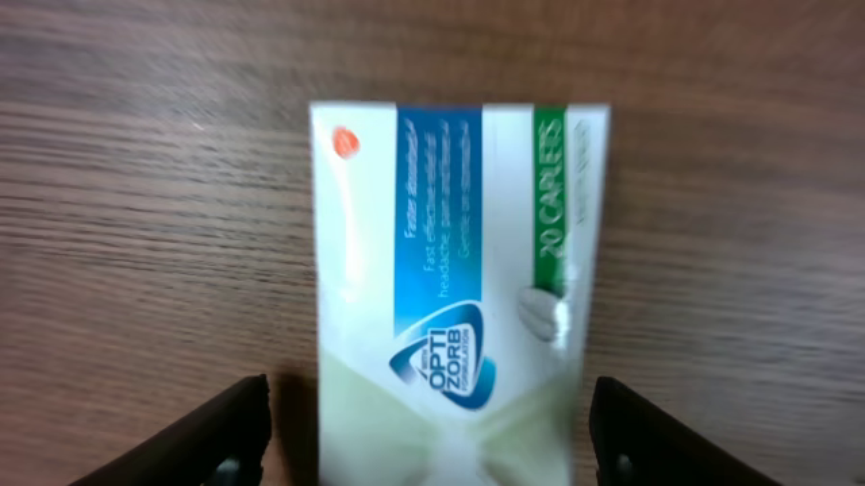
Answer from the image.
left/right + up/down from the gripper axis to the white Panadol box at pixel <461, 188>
0.6 centimetres to the right and 4.6 centimetres up
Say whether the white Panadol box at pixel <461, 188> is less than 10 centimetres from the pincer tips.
yes
